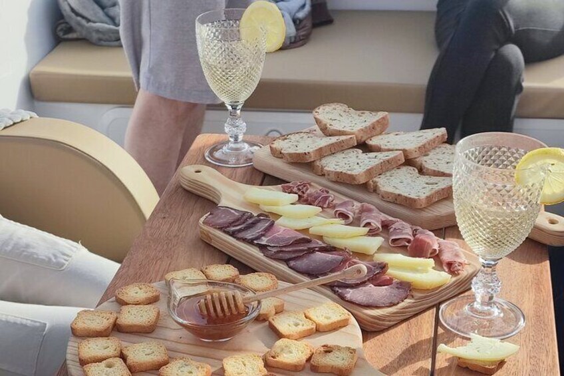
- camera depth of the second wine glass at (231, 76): 1453 mm
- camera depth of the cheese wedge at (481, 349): 1117 mm
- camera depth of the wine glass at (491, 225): 1148 mm
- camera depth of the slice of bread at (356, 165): 1446 mm
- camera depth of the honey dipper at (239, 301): 1127 mm
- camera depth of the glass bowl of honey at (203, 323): 1119 mm
